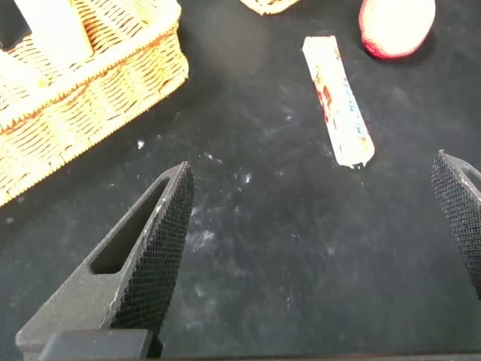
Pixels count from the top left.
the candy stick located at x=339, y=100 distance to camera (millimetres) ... 279
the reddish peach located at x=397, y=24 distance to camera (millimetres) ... 286
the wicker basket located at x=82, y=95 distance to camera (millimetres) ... 218
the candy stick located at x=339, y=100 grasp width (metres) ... 0.028
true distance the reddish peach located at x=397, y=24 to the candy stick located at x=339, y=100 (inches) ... 3.4
